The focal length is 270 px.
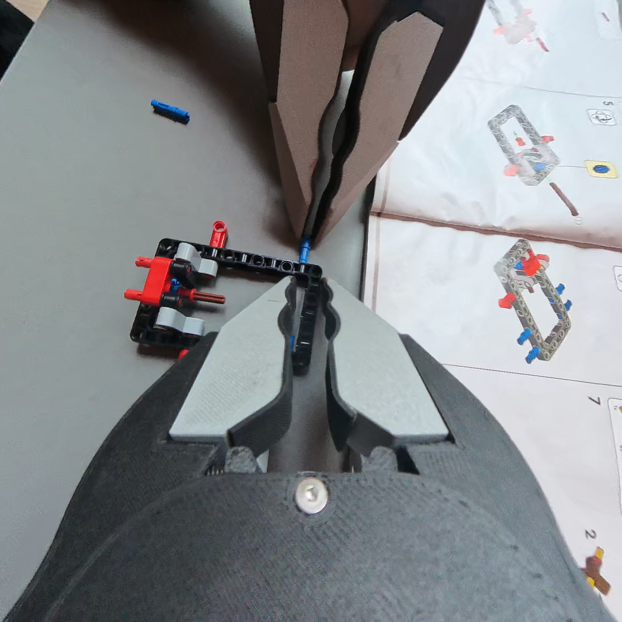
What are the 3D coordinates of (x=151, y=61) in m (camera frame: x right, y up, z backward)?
(-0.110, 0.171, -0.184)

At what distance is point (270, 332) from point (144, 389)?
3.37 inches

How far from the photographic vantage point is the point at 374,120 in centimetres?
12.1

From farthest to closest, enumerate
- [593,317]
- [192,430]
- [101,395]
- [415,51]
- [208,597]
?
[593,317] > [101,395] > [415,51] > [192,430] > [208,597]

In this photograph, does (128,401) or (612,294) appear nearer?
(128,401)

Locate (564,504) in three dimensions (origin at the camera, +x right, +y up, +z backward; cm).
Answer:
(12.1, -9.3, -13.5)

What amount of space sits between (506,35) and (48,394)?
0.39m

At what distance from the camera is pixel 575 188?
0.17 m

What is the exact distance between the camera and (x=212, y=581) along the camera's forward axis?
0.04 metres

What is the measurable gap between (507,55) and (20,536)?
41.0 centimetres

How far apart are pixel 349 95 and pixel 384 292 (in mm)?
97

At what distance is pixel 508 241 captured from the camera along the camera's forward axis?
166 mm

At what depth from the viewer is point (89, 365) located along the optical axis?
0.14 metres

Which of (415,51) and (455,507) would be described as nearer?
(455,507)

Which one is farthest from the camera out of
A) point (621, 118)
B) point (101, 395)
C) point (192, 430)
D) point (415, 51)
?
point (621, 118)

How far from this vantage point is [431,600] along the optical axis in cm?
4.0

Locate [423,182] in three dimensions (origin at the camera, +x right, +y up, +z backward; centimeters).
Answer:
(6.7, 7.7, -16.4)

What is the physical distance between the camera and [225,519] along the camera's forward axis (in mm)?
47

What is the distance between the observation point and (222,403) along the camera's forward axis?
7.1 cm

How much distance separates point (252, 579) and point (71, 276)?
171 mm

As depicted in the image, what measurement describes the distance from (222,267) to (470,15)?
152mm

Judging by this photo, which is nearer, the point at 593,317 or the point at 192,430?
the point at 192,430

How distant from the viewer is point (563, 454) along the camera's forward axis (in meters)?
0.14
